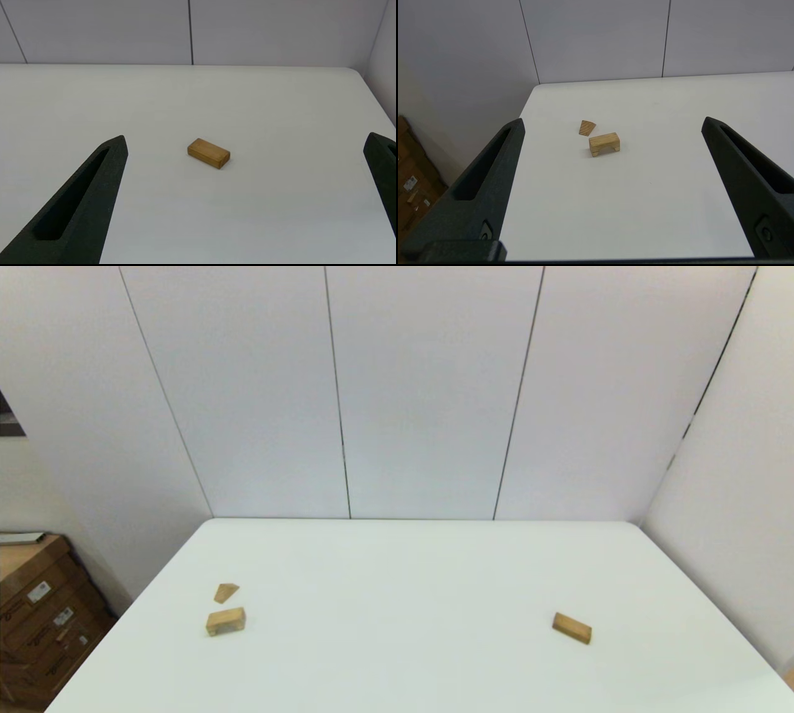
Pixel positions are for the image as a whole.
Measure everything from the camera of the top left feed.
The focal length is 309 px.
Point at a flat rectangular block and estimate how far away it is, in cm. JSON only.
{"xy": [208, 153], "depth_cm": 44.0}
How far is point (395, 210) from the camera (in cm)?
10.1
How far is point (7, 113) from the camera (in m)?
0.565
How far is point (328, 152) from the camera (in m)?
0.466
